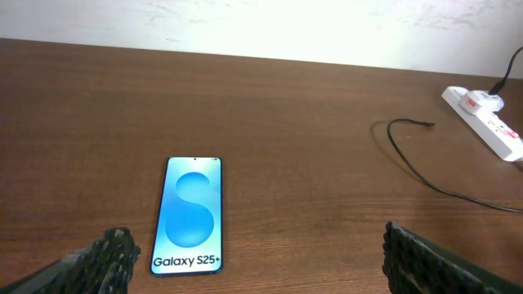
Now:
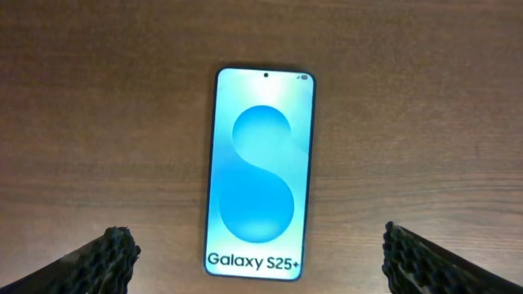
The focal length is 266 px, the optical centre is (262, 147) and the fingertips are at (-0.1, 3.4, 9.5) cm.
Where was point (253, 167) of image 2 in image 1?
[187, 202]
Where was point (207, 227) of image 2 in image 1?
[154, 243]
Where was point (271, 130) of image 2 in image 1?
[198, 183]
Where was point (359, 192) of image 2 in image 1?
[255, 216]
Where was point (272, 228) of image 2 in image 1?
[200, 236]
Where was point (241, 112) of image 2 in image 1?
[181, 175]
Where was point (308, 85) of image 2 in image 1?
[217, 162]
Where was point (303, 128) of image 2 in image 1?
[216, 181]
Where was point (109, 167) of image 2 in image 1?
[89, 212]
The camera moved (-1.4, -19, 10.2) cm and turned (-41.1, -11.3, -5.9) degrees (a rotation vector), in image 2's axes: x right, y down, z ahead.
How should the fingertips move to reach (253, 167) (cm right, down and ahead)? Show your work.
In image 1: (187, 202)
Lens distortion: small
Without the rotation = (187, 202) rotated by (41.1, 11.3, 5.9) degrees = (243, -8)
Parallax in y = -8 - 167 = -175 px
Pixels from centre = -8 - 147 = -155 px
Depth = (focal length * move down - pixels from centre * move ahead) / parallax = (266 * (-19) - (-155) * 10.2) / (-175) = (-5054 - (-1581)) / (-175) = -3473 / (-175) = 19.8 cm
Right of the camera = (x - centre x) * depth / focal length = (253 - 262) * 19.8 / 266 = -0.7 cm
Down from the camera = (y - centre y) * depth / focal length = (167 - 147) * 19.8 / 266 = 1.5 cm
From the fingertips = (right, down, depth) - fingertips = (-0.7, 1.5, 19.8) - (-0.1, 3.4, 9.5) = (-0.6, -1.9, 10.3) cm
Would the fingertips close on that exact spot? no
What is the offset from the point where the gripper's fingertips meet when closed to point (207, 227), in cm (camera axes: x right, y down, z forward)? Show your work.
In image 1: (154, 243)
Lens distortion: small
Without the rotation = (154, 243) rotated by (41.1, 11.3, 5.9) degrees = (213, 35)
Parallax in y = 35 - 227 = -192 px
Pixels from centre = 35 - 147 = -112 px
Depth = (focal length * move down - pixels from centre * move ahead) / parallax = (266 * (-19) - (-112) * 10.2) / (-192) = (-5054 - (-1142.4)) / (-192) = -3911.6 / (-192) = 20.4 cm
Right of the camera = (x - centre x) * depth / focal length = (207 - 262) * 20.4 / 266 = -4.2 cm
Down from the camera = (y - centre y) * depth / focal length = (227 - 147) * 20.4 / 266 = 6.1 cm
From the fingertips = (right, down, depth) - fingertips = (-4.2, 6.1, 20.4) - (-0.1, 3.4, 9.5) = (-4.1, 2.7, 10.9) cm
Would the fingertips close on that exact spot? no
